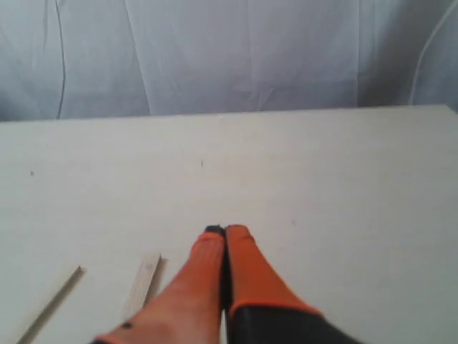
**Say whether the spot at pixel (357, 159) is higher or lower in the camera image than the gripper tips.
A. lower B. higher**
B

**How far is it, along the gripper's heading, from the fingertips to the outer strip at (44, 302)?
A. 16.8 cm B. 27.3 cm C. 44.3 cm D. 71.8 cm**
A

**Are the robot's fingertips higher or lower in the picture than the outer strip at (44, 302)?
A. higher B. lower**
A

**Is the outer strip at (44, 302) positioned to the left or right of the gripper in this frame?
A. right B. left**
B

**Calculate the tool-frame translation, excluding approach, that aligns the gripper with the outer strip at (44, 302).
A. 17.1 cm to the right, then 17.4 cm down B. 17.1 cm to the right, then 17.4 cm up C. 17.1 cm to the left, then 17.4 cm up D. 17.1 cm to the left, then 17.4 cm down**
D

